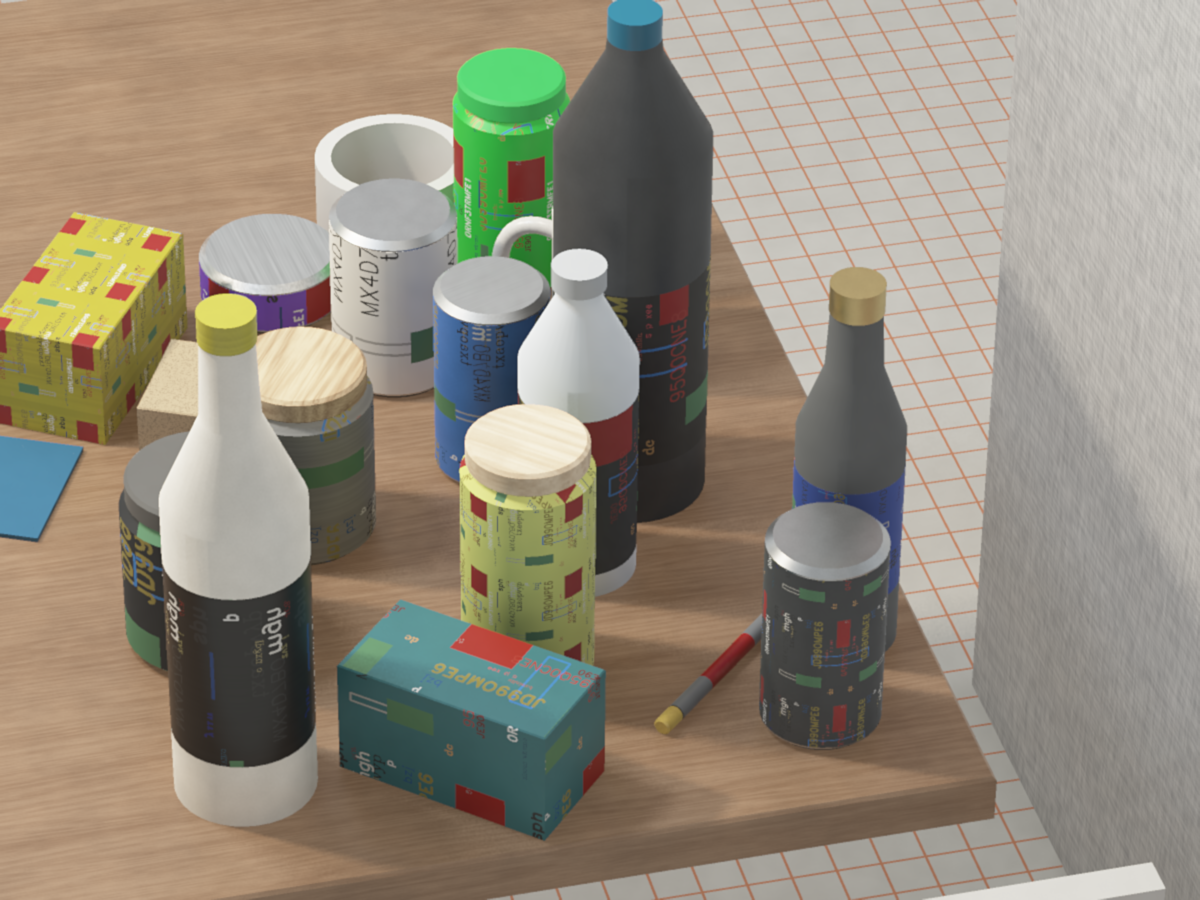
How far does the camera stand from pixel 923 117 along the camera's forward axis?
4.54 meters

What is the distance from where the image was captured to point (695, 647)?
9.036 ft

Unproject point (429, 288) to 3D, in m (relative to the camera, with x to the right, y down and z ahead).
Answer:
(-0.098, -0.093, 2.901)

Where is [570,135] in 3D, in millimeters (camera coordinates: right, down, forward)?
(-16, -171, 2724)

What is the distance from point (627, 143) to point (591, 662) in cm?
28.2

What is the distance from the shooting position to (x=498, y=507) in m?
2.63

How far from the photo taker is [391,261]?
288.2cm

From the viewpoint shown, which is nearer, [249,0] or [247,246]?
[247,246]

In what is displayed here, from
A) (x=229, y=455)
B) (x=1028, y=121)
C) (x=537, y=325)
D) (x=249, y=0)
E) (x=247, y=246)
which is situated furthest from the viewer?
(x=1028, y=121)

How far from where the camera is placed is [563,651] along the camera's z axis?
2.69m

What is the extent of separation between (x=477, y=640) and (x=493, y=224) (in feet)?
1.37

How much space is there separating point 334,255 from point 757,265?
57.71 inches

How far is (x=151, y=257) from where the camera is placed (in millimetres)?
2936

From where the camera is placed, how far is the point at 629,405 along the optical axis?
2.73m

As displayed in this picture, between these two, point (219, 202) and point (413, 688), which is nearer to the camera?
point (413, 688)

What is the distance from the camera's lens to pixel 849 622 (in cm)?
263.0

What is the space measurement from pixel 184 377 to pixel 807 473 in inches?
16.15
